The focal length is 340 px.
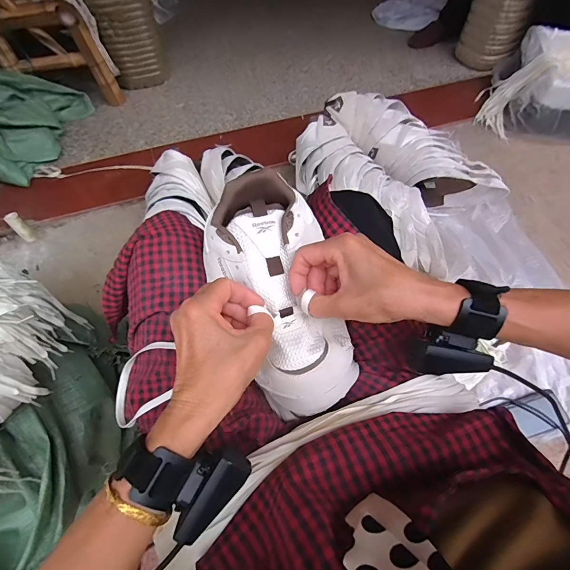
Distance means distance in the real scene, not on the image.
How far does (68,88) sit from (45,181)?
382 mm

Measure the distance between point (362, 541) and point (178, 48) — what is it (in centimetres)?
168.3

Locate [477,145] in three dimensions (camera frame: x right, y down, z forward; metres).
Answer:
(0.598, -0.432, 1.072)

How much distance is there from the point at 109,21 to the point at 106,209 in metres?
0.625

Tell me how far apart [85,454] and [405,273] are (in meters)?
0.549

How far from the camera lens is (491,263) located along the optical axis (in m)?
0.822

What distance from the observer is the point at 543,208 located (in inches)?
38.20

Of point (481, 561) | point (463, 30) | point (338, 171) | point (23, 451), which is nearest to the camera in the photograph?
point (481, 561)

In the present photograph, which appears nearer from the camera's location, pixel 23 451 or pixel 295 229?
pixel 295 229

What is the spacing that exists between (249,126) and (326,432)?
1.041 meters

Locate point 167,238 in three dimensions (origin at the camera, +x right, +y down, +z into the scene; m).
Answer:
(-0.131, -0.052, 0.379)

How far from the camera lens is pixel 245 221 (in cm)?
35.4

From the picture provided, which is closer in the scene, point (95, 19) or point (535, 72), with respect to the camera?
point (535, 72)

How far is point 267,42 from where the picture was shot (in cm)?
140.4

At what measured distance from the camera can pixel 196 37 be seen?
1.456 m

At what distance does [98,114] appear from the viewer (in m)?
1.151

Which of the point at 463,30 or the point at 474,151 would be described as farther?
the point at 463,30

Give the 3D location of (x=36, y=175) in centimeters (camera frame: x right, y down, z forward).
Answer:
(-71.4, -31.4, 97.8)

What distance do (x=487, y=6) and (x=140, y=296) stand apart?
4.577 ft

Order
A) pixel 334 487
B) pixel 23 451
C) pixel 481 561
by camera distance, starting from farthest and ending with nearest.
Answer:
pixel 23 451 > pixel 334 487 > pixel 481 561

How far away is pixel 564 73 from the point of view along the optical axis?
976 mm

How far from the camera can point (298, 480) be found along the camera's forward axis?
259 millimetres

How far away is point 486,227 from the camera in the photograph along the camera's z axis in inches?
35.40
